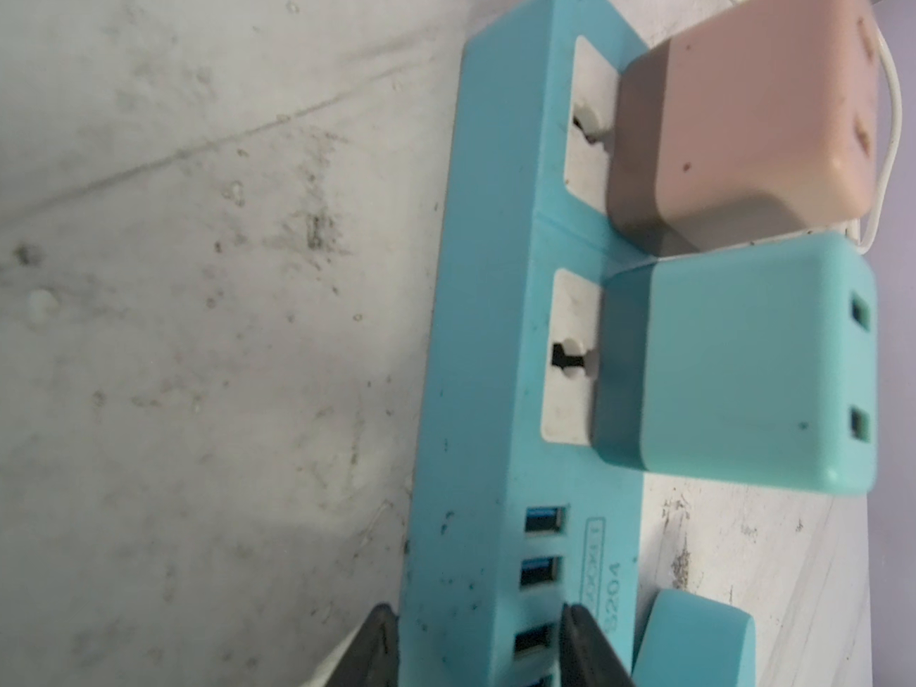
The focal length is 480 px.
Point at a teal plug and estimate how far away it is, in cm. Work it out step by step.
Pixel: (735, 372)
Edge pixels: (734, 481), (737, 250)
Size in the image = sqrt((737 - 734)^2 + (481 - 250)^2) = 231 px
Physical size ≈ 3.9 cm
Distance from the camera = focal length * physical size / size in the image = 480 * 3.9 / 231 = 8.1 cm
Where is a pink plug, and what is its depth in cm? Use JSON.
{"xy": [735, 109], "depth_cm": 9.0}
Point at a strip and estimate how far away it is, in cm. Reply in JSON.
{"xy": [481, 387], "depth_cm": 10.0}
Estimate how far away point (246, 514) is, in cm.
8.8
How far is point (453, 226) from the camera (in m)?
0.114
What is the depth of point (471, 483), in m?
0.098
